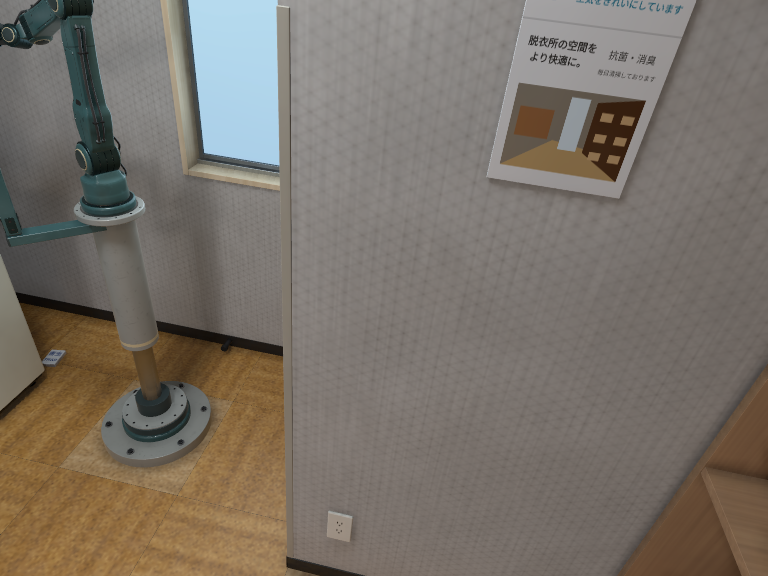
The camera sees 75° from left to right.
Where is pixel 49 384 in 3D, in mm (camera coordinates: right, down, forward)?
(-1352, 390, 2029)

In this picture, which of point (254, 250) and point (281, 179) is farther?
point (254, 250)

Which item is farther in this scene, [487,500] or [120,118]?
[120,118]

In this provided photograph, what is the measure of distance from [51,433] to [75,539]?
47.2 centimetres

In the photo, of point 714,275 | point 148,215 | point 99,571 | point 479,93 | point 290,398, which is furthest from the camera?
point 148,215

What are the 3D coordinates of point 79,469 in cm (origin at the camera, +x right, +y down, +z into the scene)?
(-105.2, 62.7, 173.4)

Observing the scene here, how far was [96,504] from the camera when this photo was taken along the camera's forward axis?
163.7 cm

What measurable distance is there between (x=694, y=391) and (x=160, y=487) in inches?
63.85

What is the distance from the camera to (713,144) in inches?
26.95

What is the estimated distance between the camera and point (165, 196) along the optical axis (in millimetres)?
1950

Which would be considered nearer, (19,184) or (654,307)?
(654,307)

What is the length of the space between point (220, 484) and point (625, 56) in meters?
1.710

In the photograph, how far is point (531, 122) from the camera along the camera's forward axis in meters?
0.709

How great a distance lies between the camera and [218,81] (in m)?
1.755

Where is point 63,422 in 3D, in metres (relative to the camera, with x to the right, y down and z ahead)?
(-1.204, 0.505, 1.886)

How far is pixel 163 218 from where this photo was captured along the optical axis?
79.07 inches

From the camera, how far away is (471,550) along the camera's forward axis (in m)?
1.309

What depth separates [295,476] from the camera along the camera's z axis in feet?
4.187

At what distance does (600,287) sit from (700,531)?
65.7 cm

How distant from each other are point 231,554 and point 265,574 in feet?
0.416

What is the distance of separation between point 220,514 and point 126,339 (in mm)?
648

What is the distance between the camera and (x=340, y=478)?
49.05 inches

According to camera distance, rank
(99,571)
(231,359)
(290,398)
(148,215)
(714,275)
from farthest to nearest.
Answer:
(231,359), (148,215), (99,571), (290,398), (714,275)
